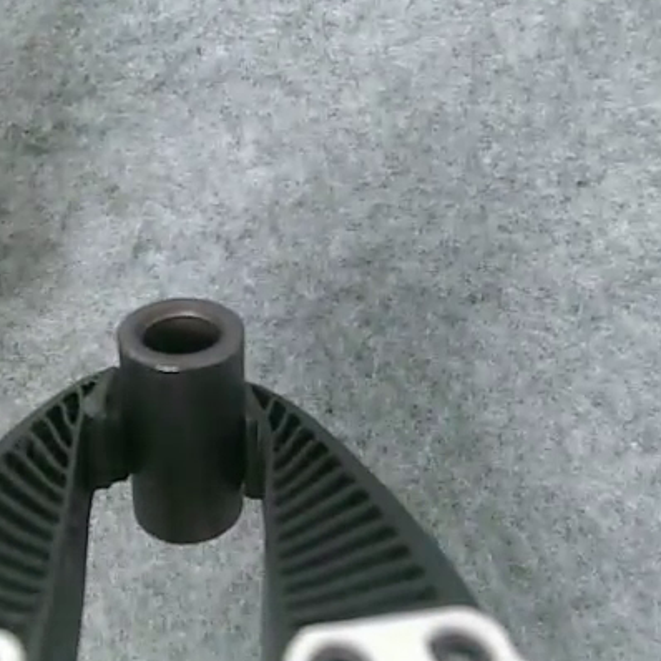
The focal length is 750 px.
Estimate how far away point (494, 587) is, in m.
0.203
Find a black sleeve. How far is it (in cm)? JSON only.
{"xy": [181, 462], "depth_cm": 11.2}
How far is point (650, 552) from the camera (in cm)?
20.2
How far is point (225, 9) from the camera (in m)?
0.294
